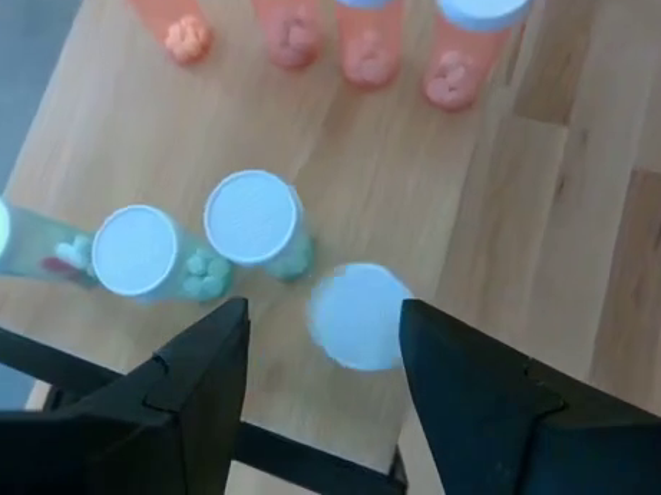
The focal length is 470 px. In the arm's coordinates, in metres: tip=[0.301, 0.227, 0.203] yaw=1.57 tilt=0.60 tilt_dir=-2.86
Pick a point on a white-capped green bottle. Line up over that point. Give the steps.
White-capped green bottle: pixel (357, 316)
Where the gripper would land: (338, 323)
Gap right in the image ~ 0.005 m
Gap up in the image ~ 0.002 m
Image right, in the arm's axes = (cos(yaw), sin(yaw)) = (cos(1.57), sin(1.57)) = (0.001, 1.000)
Image up, in the arm's axes = (-sin(yaw), cos(yaw)) = (-1.000, 0.001)
Move = gap right * image right + gap up * image up = 0.005 * (0.001, 1.000) + 0.002 * (-1.000, 0.001) = (-0.002, 0.005) m
New position = tip + move = (0.301, 0.227) + (-0.002, 0.005) = (0.299, 0.232) m
Distance to move = sqrt((-0.002)**2 + 0.005**2) = 0.005 m
Already lined up (within 0.02 m)? 0.005 < 0.02, so yes
